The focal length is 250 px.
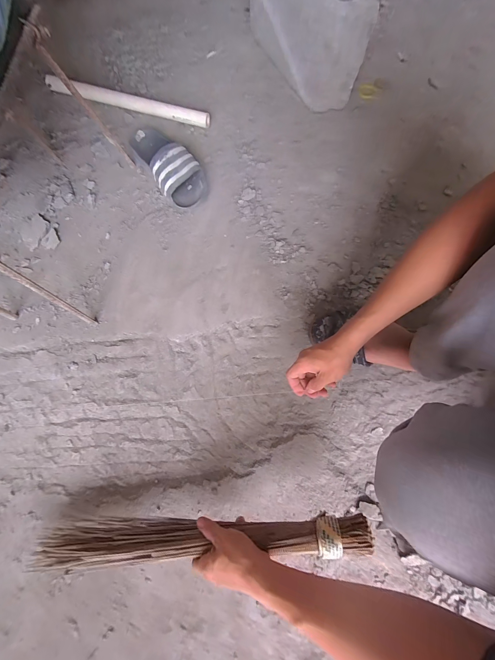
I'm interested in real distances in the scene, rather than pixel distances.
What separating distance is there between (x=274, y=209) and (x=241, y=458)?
56.5cm

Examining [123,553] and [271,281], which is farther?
[271,281]

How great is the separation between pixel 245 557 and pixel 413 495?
0.782ft

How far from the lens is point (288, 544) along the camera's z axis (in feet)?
1.179

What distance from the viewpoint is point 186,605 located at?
424mm

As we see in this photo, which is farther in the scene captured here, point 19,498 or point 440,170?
point 440,170

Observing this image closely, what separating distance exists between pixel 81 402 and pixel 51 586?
30.5cm

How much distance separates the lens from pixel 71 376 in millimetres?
519

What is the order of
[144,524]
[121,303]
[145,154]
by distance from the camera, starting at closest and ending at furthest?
1. [144,524]
2. [121,303]
3. [145,154]

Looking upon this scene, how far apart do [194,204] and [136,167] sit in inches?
7.50

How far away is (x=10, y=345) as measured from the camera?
0.530 meters

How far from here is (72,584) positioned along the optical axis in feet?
1.414

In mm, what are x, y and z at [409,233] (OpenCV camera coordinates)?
(394, -235, 608)

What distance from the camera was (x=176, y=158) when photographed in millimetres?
566

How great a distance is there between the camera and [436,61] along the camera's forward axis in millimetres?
737

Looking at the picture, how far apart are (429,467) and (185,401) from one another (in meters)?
0.408

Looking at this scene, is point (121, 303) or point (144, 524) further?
point (121, 303)

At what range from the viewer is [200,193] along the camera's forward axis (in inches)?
23.92

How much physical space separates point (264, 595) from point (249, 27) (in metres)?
1.274

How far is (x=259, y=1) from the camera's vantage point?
2.162 ft

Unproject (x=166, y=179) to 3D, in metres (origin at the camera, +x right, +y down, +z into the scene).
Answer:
(-0.185, -0.343, 0.572)

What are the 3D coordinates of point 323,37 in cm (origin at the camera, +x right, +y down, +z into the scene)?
(17.1, -66.2, 56.7)

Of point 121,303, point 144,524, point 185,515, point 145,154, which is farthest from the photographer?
point 145,154
